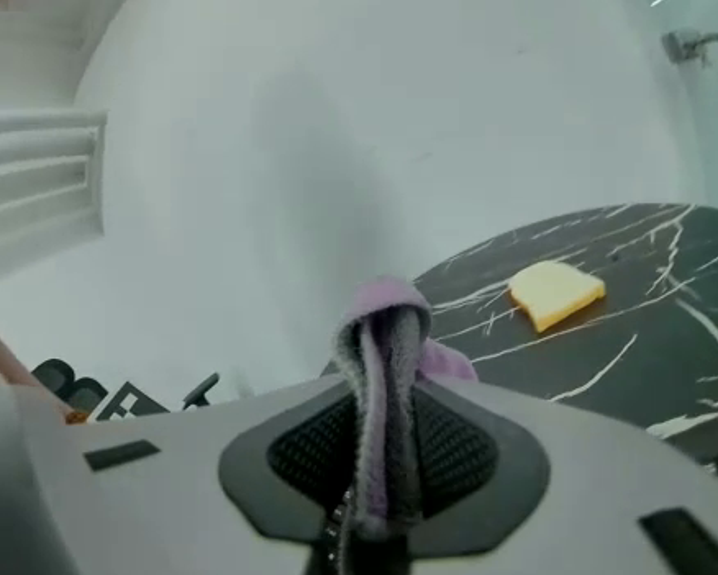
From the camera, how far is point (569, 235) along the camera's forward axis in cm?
40.1

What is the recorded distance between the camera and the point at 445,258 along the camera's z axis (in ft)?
2.15

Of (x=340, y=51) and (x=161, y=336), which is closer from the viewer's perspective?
(x=340, y=51)

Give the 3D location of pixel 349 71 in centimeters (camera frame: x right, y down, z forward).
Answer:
(-3.8, -56.4, 50.9)

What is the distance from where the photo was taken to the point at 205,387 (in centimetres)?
97.4

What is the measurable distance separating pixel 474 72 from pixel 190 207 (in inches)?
40.34

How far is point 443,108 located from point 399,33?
0.792 feet

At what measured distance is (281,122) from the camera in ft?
2.00

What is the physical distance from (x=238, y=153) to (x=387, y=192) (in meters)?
0.50

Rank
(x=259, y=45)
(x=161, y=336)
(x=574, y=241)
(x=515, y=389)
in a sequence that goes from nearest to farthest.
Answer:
1. (x=515, y=389)
2. (x=574, y=241)
3. (x=259, y=45)
4. (x=161, y=336)

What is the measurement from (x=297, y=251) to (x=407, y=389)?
0.72 metres

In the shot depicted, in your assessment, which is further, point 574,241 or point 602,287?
point 574,241

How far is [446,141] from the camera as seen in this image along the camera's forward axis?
0.53 m

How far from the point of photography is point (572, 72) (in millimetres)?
344

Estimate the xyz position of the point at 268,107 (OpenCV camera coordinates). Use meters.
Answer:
(-0.282, -0.518, 0.600)

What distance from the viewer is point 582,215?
423mm

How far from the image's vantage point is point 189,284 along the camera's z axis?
98.1 centimetres
